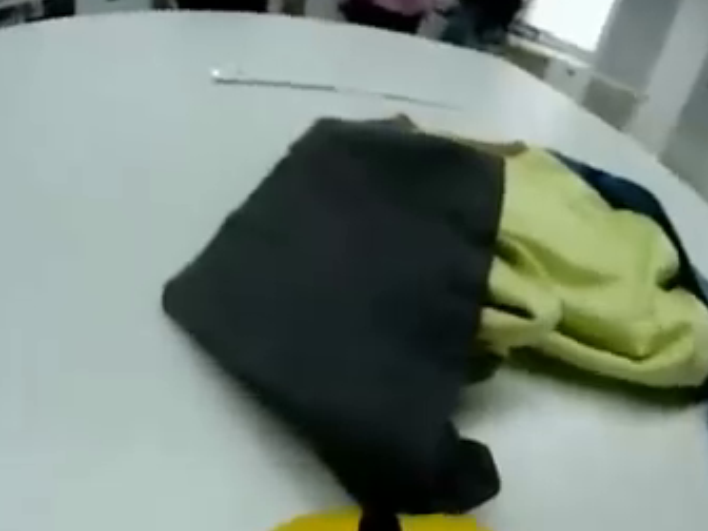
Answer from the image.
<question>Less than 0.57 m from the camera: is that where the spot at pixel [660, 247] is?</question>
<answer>Yes</answer>
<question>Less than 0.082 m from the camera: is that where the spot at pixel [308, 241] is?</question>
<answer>No</answer>
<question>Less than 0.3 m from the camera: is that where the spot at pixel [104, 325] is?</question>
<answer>Yes</answer>
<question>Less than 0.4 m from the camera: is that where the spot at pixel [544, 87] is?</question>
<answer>No</answer>
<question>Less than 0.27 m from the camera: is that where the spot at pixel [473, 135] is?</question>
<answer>No</answer>
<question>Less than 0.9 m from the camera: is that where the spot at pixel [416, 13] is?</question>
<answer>No</answer>
